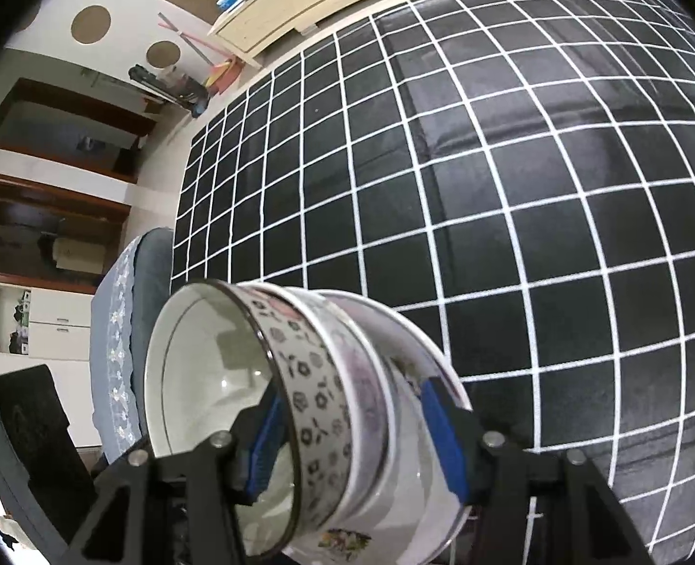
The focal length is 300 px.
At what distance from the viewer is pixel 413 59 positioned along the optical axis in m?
0.26

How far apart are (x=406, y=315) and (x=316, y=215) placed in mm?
137

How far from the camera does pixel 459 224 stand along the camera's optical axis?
0.21 m

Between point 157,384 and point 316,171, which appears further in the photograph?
point 316,171

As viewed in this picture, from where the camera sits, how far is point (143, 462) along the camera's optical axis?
0.194 feet

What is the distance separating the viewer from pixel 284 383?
0.09 m

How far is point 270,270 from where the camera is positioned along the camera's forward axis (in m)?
0.31

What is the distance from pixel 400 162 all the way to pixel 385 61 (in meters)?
0.16

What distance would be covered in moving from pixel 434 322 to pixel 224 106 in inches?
72.04

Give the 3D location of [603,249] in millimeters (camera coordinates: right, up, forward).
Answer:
(176, 28, 148)

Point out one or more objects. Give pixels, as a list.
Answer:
- flower-patterned top bowl (316, 388)

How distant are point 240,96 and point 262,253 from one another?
1.136ft

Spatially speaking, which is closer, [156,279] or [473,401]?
[473,401]

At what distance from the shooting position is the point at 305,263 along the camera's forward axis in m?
0.29

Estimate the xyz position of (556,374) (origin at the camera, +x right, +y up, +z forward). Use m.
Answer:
(0.140, -0.059, 0.156)

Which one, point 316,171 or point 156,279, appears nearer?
point 316,171

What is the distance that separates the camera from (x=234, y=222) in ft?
1.21

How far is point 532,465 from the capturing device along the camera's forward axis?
0.203 feet
